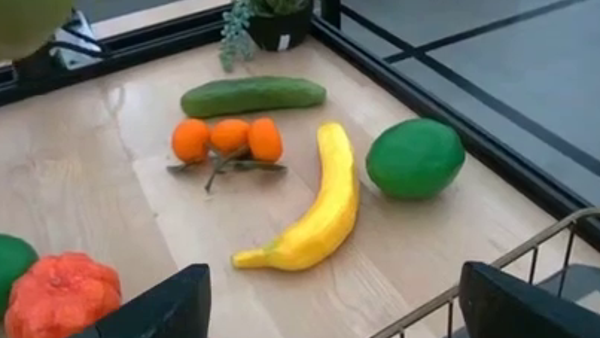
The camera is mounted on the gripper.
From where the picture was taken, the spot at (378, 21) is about 2655 mm away.
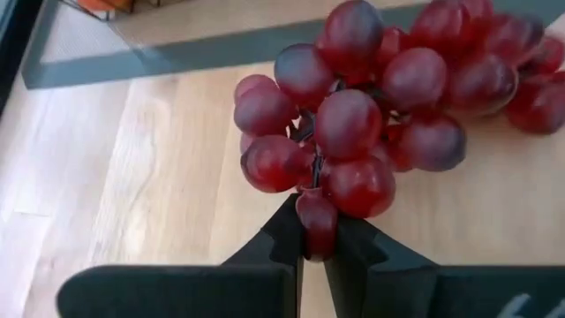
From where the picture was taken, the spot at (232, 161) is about 166 mm away.
